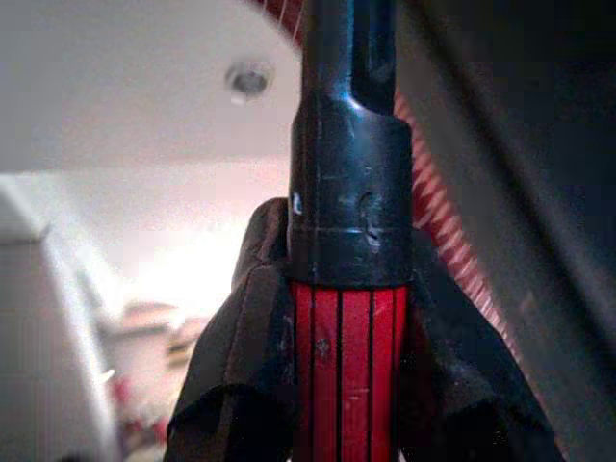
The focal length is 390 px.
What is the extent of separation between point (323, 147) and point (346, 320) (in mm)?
28

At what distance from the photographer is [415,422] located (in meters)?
0.063

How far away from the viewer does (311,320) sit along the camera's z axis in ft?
0.210

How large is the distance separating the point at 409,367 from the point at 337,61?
5.2 centimetres

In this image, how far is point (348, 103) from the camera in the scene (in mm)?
63

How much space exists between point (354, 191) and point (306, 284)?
17 millimetres

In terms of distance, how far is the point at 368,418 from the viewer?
6.4 centimetres

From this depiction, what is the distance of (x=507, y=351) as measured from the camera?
0.063m

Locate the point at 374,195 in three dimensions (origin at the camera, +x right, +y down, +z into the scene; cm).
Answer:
(1.0, -0.5, 6.3)

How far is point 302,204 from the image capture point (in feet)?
0.214

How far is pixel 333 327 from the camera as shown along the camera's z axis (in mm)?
63

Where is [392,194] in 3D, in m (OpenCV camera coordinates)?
(0.013, -0.006, 0.064)

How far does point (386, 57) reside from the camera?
0.068m

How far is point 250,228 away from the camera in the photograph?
0.092 metres

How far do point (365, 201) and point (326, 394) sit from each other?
0.032 meters

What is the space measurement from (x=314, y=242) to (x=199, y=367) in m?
0.027

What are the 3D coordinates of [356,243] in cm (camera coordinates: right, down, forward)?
(0.7, 0.2, 6.2)

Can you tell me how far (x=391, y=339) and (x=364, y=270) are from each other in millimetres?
12
